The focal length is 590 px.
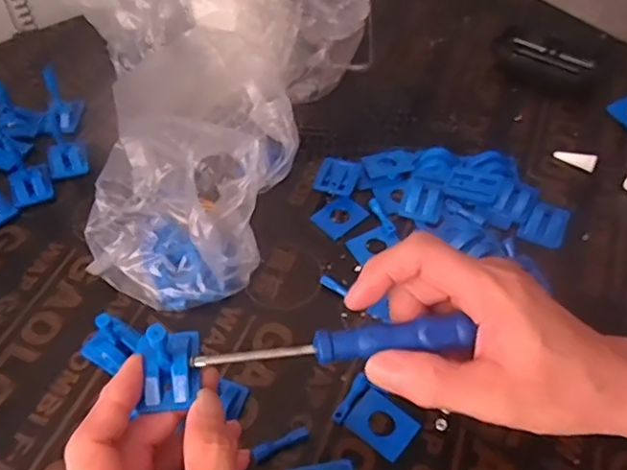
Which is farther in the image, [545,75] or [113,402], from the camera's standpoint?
[545,75]

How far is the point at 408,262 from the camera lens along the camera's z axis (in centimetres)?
31.4

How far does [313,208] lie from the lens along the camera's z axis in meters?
0.513

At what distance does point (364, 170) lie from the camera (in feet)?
1.758

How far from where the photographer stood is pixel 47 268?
0.477 metres

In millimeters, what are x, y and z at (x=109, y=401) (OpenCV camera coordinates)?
(-100, 82, 293)

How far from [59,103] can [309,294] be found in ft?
1.058

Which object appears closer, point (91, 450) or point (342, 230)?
point (91, 450)

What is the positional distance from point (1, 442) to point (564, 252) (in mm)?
428

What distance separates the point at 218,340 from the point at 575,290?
0.273 m

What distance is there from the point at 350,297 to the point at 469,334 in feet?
0.215

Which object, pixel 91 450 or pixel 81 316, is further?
pixel 81 316

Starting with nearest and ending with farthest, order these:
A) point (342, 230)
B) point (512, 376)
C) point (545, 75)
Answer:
1. point (512, 376)
2. point (342, 230)
3. point (545, 75)

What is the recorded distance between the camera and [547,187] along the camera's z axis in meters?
0.524

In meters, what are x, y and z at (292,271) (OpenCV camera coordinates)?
(-0.016, 0.029, 0.473)

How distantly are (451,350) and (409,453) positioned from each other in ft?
0.332

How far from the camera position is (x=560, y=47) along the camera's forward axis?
622 mm

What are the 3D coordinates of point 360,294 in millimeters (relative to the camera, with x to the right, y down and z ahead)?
(26, 33, 325)

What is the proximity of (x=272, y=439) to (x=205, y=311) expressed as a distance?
0.364ft

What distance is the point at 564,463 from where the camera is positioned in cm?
37.8

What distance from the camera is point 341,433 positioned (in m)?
0.393

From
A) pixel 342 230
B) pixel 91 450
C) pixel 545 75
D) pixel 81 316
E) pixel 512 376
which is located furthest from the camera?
pixel 545 75

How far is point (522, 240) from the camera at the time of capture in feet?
1.593
